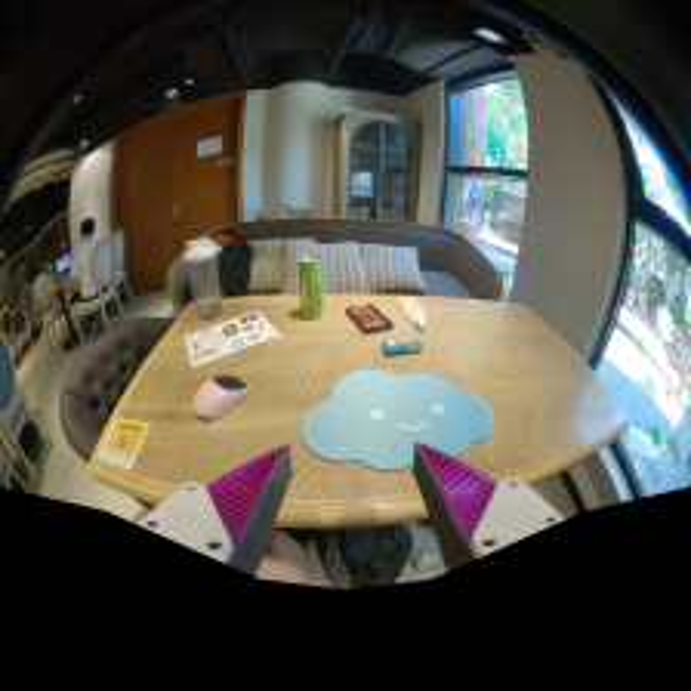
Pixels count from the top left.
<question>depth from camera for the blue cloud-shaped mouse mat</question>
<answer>Roughly 0.411 m.</answer>
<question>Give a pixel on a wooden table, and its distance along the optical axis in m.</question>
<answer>(510, 393), 0.456 m</answer>
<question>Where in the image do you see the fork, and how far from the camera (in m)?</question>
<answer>Can't see any fork.</answer>
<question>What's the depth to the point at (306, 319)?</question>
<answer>Roughly 0.677 m.</answer>
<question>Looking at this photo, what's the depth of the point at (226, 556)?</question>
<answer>Roughly 0.055 m.</answer>
